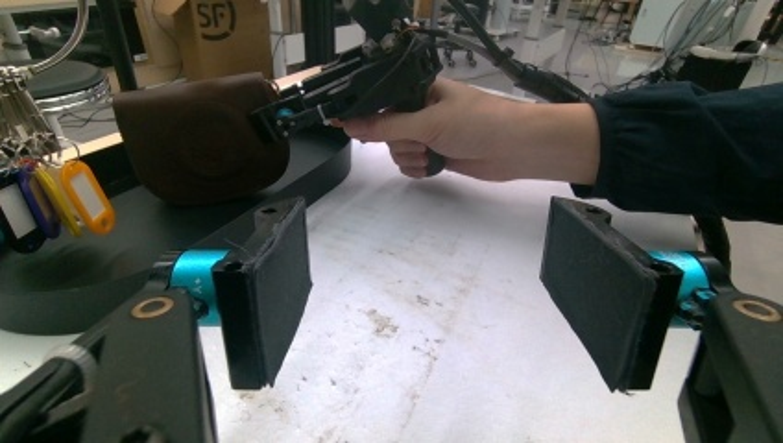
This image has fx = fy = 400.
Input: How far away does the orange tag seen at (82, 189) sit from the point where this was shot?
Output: Close to 8.8 in.
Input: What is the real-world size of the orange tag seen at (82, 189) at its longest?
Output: 1.7 in or so.
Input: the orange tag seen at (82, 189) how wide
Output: It measures about 0.7 in.
